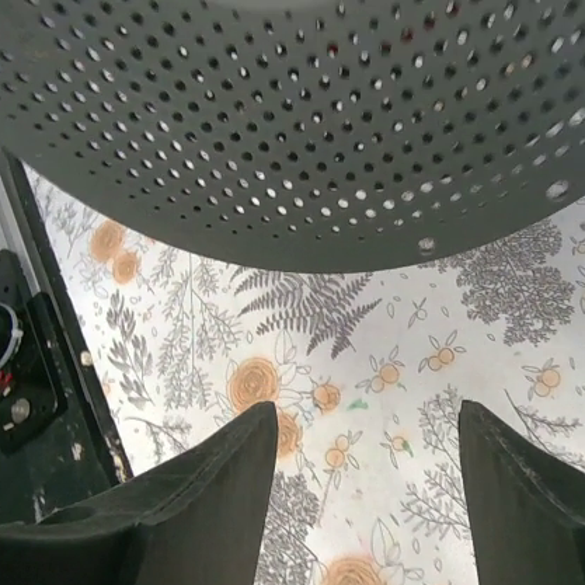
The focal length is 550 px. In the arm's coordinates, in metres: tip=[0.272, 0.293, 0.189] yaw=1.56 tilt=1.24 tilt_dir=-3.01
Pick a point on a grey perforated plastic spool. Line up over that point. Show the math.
Grey perforated plastic spool: at (354, 133)
Spot straight below the gripper: (490, 475)
Offset right in the picture ≈ 0.020 m, after correcting for the viewing angle (in raw pixels, the point is left of the landing spot)
Offset up in the picture ≈ 0.043 m
Picture right, in the arm's axes = (cos(yaw), sin(yaw)) = (cos(1.56), sin(1.56)) = (0.011, 1.000)
Picture up, in the arm's axes = (-sin(yaw), cos(yaw)) = (-1.000, 0.011)
Move = offset right × picture right + offset up × picture up = 0.020 × (0.011, 1.000) + 0.043 × (-1.000, 0.011) = (-0.043, 0.020) m
Goal = tip + move = (0.272, 0.293) + (-0.043, 0.020) = (0.229, 0.313) m
Length of the move = √((-0.043)² + 0.020²) = 0.047 m
Lined up to begin with (within 0.02 m)? 0.047 ≥ 0.02, so no
